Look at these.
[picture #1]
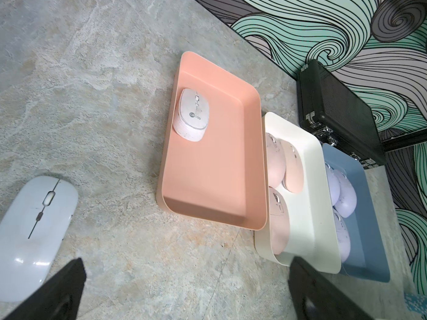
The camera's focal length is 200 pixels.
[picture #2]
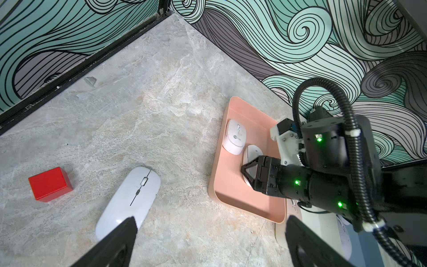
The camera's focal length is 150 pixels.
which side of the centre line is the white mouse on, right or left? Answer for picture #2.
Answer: left
